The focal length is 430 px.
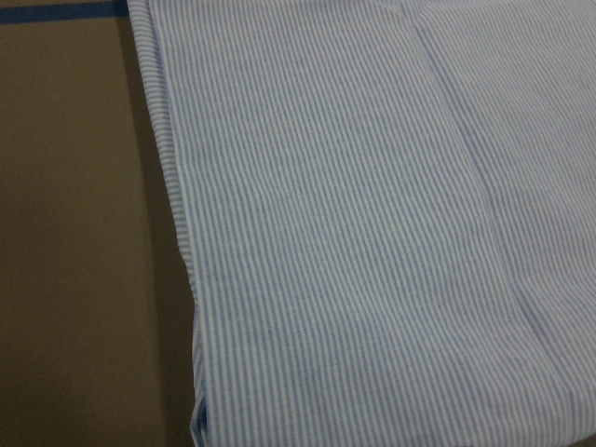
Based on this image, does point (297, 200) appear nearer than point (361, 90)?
Yes

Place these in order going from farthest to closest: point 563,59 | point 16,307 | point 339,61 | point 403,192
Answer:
point 563,59 > point 339,61 > point 403,192 > point 16,307

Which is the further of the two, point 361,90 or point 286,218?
point 361,90

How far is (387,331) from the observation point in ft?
0.555

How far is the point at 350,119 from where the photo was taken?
0.203 metres

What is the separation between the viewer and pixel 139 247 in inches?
6.94

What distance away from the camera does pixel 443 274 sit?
0.598 ft

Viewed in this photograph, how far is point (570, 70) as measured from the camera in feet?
0.761

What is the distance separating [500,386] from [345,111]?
0.442 feet

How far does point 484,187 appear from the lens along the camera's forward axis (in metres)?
0.199

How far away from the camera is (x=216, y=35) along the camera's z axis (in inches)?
8.24

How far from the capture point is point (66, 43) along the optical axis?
20.2 cm

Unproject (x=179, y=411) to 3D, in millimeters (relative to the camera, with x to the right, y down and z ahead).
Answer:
(-44, 68, 159)

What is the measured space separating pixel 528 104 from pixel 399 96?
68 millimetres

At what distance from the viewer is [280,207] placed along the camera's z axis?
18.3 centimetres

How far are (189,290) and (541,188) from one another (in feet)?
0.545

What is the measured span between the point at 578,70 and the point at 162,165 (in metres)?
0.222

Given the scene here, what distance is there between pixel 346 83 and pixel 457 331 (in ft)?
0.407

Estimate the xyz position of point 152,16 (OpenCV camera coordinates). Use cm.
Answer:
(-7.1, -10.2, 20.9)

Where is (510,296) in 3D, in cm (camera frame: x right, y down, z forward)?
(9.0, 3.0, 18.4)

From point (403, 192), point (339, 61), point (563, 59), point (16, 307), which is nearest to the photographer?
point (16, 307)

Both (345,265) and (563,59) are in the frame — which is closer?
(345,265)
